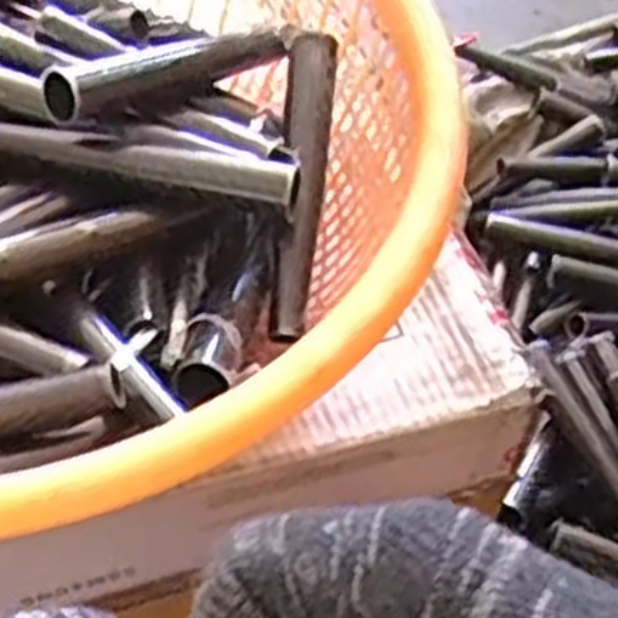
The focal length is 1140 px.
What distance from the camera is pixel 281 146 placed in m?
0.507

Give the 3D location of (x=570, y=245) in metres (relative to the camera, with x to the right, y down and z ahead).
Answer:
(0.198, -0.048, 0.870)

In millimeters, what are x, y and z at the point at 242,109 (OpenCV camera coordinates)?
(-32, -96, 544)

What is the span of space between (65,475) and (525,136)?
0.725 m

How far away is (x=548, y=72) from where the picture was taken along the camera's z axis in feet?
3.445

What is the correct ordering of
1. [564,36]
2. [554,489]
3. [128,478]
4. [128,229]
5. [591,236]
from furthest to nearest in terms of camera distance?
[564,36] > [591,236] > [554,489] > [128,229] > [128,478]

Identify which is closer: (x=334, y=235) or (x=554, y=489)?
(x=334, y=235)

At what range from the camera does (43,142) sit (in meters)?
0.493

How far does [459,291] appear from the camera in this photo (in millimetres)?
560

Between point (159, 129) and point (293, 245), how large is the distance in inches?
3.18

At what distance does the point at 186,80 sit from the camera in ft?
1.745

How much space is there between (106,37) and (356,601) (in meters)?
0.373

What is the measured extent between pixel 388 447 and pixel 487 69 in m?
0.625

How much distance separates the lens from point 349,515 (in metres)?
0.243

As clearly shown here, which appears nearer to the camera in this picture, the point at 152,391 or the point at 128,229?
the point at 152,391

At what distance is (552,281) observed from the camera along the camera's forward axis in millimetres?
879

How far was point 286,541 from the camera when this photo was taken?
24.0 cm

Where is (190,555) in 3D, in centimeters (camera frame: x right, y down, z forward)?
(-5.5, 11.5, 52.9)

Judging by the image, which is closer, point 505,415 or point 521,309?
point 505,415

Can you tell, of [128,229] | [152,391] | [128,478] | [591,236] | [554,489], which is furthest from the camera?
[591,236]

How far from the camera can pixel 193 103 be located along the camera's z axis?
21.09 inches

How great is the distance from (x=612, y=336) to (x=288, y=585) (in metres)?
0.624

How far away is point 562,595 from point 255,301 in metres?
0.286
